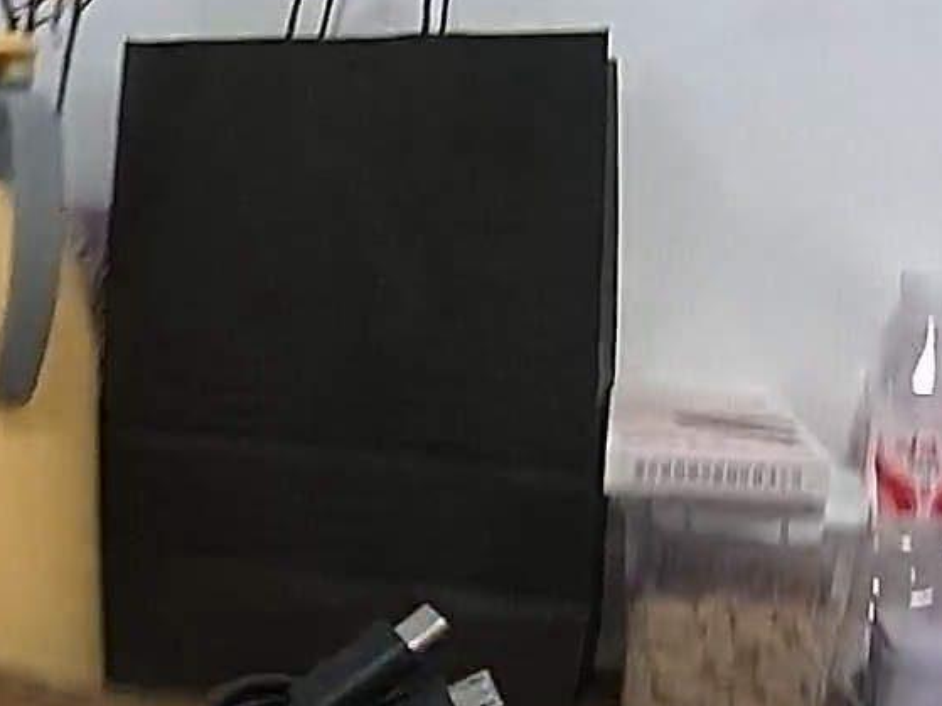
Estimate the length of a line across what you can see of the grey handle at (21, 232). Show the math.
Actual span ≈ 12.5 cm
Opposite edges: (14, 87), (31, 396)
Span in the image = sqrt((31 - 14)^2 + (396 - 87)^2) = 309 px
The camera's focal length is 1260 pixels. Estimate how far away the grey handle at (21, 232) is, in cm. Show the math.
Depth = focal length * actual span / span in the image = 1260 * 12.5 / 309 = 51.0 cm
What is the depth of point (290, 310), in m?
0.607
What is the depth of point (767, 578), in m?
0.534
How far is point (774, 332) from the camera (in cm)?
63.8
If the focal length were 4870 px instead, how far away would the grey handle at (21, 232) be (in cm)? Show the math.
Depth = focal length * actual span / span in the image = 4870 * 12.5 / 309 = 197.0 cm
